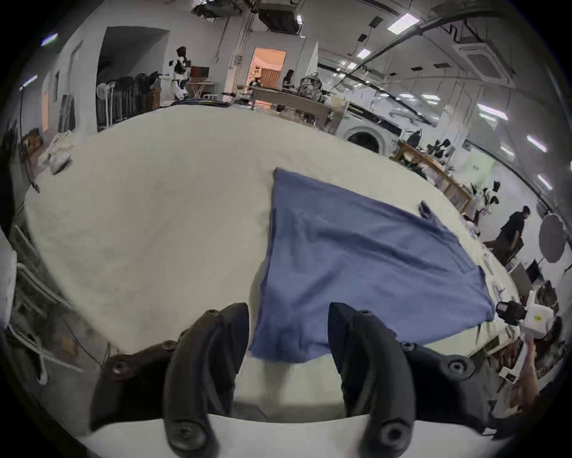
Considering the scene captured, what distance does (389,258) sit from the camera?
24.2 centimetres

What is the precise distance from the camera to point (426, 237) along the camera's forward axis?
327 millimetres

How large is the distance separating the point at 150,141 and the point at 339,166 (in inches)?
21.09

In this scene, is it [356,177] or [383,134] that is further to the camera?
[383,134]

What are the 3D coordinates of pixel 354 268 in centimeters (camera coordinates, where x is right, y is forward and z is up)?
(9.4, 21.6, -5.3)

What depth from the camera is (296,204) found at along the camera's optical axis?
26.7 centimetres

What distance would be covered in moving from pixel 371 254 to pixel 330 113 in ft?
5.259

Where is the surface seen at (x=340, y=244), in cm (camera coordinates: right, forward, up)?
(7.7, 23.4, -2.2)

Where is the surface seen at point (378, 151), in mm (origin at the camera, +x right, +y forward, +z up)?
(903, 1402, 766)

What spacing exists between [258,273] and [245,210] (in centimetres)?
9.8

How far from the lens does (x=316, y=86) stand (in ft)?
4.118

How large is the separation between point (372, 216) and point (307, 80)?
67.66 inches

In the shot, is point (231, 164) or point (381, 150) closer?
point (231, 164)

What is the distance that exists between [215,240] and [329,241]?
0.152 metres

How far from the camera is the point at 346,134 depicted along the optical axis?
1.343 meters

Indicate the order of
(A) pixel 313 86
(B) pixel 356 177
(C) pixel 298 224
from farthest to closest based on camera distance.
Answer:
1. (A) pixel 313 86
2. (B) pixel 356 177
3. (C) pixel 298 224

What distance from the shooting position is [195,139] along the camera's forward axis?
0.354 meters

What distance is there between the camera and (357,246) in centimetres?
24.2

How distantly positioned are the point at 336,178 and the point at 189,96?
3894 mm

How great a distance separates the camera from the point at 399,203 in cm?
42.8

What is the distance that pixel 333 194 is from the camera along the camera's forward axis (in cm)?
31.4

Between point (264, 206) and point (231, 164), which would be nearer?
point (264, 206)

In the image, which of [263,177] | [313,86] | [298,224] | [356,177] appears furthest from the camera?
[313,86]
